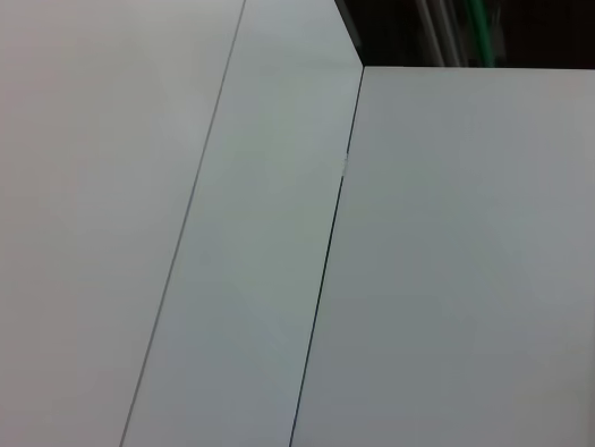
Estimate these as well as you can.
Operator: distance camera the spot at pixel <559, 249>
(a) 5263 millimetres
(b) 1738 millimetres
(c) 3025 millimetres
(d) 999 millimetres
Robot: d
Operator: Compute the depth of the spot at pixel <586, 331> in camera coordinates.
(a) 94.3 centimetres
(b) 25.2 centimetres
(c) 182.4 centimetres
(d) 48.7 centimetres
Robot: a
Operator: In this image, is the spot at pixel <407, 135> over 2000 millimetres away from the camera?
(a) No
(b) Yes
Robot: a
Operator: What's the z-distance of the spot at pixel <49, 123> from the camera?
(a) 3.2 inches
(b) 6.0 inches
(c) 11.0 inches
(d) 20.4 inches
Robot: d
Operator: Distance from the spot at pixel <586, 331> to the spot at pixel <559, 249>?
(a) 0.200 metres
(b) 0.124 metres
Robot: b
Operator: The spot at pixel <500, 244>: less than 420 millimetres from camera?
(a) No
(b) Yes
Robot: a
